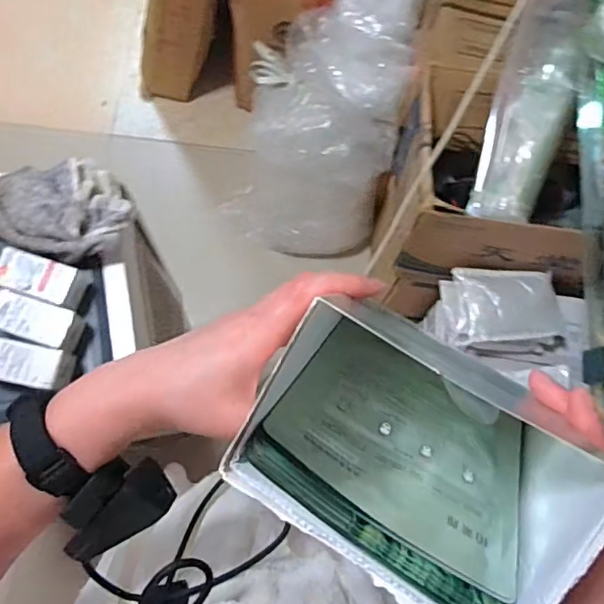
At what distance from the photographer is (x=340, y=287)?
0.956ft

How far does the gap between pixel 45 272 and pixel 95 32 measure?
1.299 m

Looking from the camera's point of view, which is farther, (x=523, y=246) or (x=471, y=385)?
(x=523, y=246)

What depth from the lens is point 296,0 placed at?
122.0 centimetres

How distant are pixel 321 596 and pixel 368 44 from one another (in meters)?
1.009

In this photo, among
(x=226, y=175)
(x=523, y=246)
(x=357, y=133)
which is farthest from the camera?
(x=226, y=175)

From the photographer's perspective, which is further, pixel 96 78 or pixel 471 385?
pixel 96 78

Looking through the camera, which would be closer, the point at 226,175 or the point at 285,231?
the point at 285,231

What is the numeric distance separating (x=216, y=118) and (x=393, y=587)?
164.6cm

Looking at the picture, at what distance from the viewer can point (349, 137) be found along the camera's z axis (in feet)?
3.739

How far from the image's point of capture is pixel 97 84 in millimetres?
1564

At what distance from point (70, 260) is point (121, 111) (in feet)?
3.870

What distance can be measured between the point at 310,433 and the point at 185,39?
4.395 feet

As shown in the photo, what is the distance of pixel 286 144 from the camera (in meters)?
1.160

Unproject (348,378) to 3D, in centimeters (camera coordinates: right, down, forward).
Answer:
(2.5, 4.2, 30.1)

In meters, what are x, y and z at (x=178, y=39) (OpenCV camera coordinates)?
(-0.304, -0.643, 1.361)

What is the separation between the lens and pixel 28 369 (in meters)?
0.501

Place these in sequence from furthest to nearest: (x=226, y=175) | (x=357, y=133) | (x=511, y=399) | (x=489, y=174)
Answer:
(x=226, y=175) → (x=357, y=133) → (x=489, y=174) → (x=511, y=399)

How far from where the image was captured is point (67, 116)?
159.1 cm

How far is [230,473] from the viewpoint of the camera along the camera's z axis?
0.220m

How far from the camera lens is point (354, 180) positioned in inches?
48.96

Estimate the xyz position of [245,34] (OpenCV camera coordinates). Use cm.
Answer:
(-13.6, -63.5, 132.7)

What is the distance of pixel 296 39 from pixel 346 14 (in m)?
0.150
